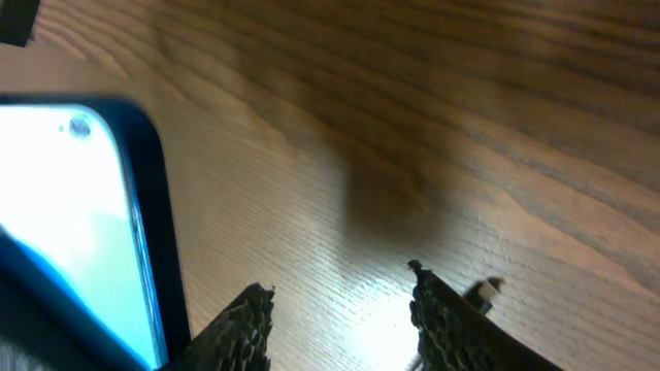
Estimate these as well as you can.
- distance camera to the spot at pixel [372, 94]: 7 in
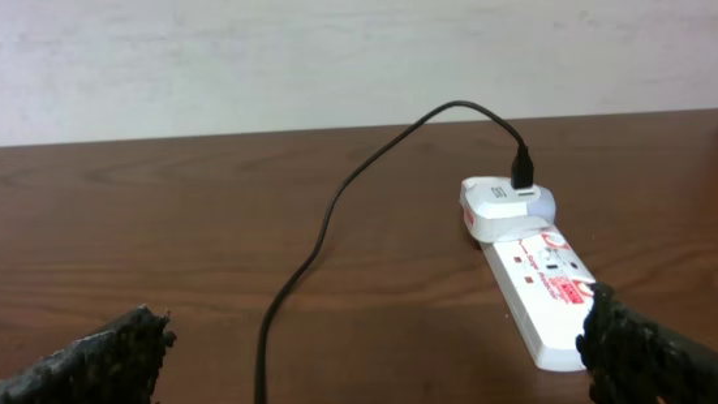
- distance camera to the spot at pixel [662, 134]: 21 in
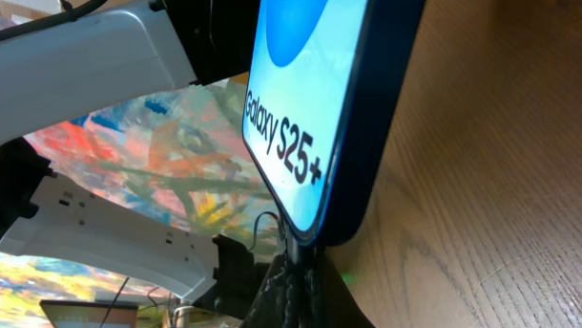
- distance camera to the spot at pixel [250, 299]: 15 in
